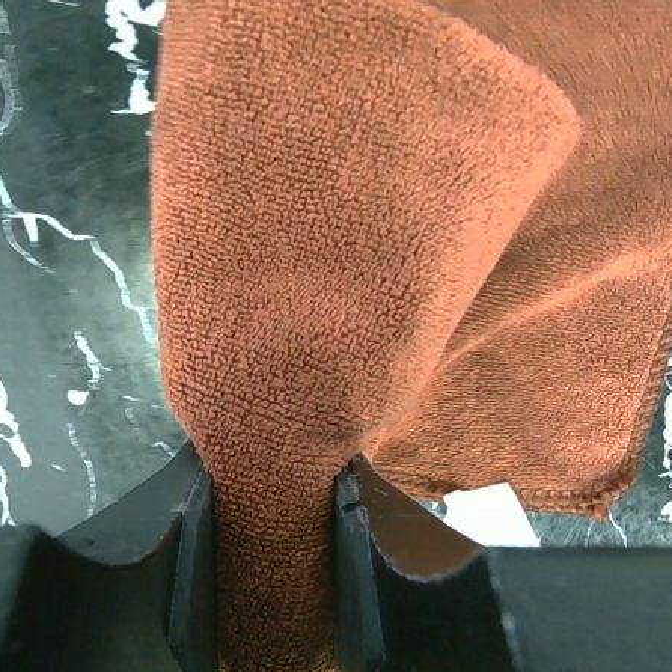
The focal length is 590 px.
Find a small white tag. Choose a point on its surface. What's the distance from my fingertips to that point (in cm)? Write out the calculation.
Where the fingertips would meet: pixel (279, 443), depth ≈ 14.9 cm
Small white tag: pixel (487, 516), depth ≈ 17.0 cm
Ahead = object depth - fingertip depth = 17.0 - 14.9 = 2.1 cm
Right of the fingertips ≈ 6.0 cm
Down from the fingertips ≈ 2.4 cm
Total distance = √(ahead² + right² + down²) = √(2.1² + 6.0² + 2.4²) = 6.8 cm
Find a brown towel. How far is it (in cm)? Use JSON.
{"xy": [353, 158], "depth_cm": 10.1}
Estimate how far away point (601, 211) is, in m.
0.147
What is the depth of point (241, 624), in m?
0.108
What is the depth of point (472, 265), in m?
0.111
